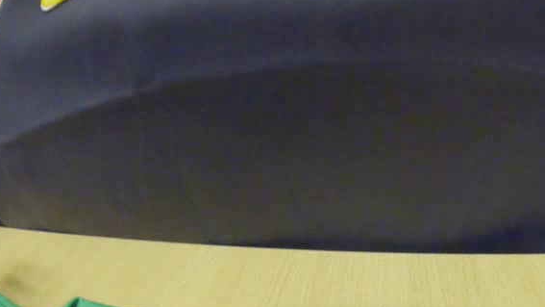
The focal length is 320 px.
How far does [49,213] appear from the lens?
371mm

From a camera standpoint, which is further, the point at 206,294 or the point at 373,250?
the point at 373,250

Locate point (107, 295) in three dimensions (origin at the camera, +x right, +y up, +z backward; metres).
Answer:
(-0.173, -0.148, -0.247)

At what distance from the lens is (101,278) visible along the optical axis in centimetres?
27.7

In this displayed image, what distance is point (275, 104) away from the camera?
0.229 metres

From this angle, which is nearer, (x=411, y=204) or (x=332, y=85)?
(x=332, y=85)

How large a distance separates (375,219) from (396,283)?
0.067 metres

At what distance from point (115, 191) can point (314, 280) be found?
0.238m

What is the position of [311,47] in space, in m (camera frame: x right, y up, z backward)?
(0.025, 0.086, -0.204)

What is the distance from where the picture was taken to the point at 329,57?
0.669ft

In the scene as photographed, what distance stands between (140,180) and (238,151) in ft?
0.385

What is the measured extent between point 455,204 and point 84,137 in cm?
36.9

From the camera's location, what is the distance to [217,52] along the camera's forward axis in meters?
0.222

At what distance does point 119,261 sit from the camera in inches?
11.96

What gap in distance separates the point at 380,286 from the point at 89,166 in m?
0.327

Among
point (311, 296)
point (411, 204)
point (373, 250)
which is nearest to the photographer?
point (311, 296)

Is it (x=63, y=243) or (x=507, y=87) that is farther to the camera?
(x=63, y=243)

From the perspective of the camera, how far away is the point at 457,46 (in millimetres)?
173

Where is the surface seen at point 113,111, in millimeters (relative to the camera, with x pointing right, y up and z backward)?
(-149, 55, -266)

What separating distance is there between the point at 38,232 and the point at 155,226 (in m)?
0.299

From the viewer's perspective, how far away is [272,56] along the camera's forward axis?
8.41 inches

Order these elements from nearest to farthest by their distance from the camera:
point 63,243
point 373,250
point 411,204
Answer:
point 411,204
point 373,250
point 63,243

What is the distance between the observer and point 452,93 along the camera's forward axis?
190 millimetres
